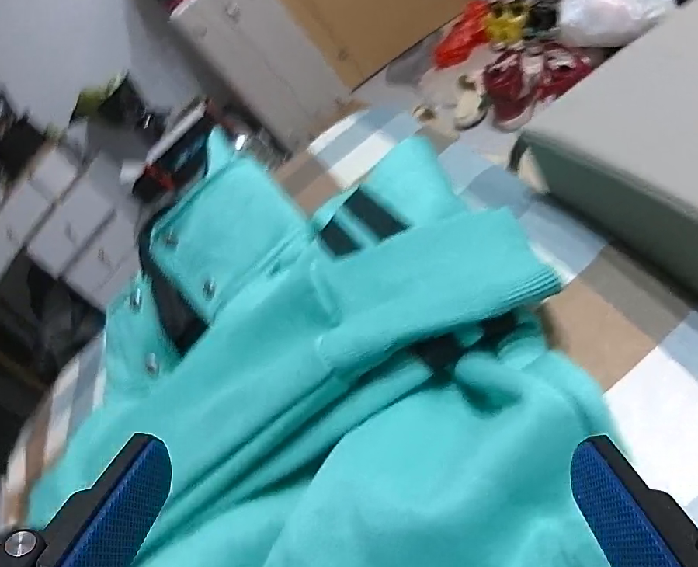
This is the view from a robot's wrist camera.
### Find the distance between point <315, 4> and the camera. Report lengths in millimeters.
roughly 1628 mm

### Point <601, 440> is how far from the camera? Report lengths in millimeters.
roughly 94 mm

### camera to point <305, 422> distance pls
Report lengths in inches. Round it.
roughly 8 in

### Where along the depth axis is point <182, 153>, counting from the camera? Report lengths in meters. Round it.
roughly 1.15 m

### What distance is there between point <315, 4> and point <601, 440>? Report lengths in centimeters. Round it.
roughly 191 cm

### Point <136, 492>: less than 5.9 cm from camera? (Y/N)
N

